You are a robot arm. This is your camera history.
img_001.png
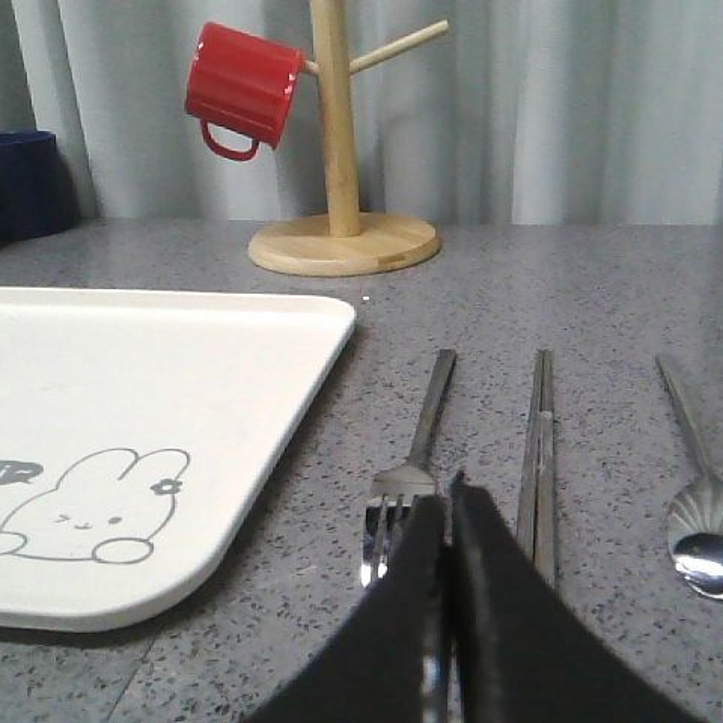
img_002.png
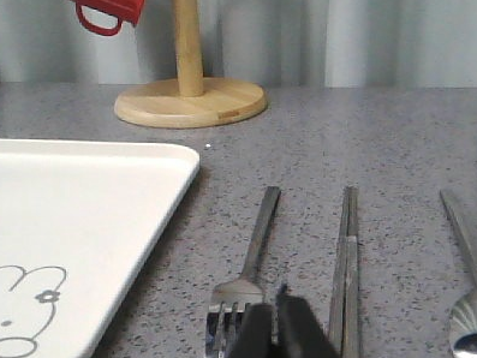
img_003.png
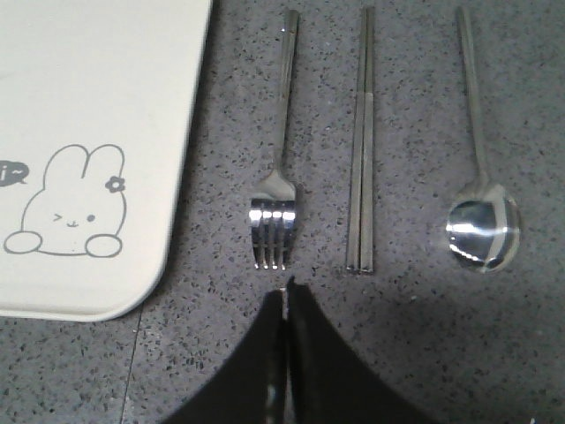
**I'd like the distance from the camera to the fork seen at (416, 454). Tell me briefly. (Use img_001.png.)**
It's 31.1 centimetres away.

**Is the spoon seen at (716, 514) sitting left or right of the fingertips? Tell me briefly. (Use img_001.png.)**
Pretty sure it's right.

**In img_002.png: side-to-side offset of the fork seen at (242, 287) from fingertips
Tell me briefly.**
Probably 1.6 centimetres left.

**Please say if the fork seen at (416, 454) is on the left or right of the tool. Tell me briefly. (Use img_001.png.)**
My answer: left.

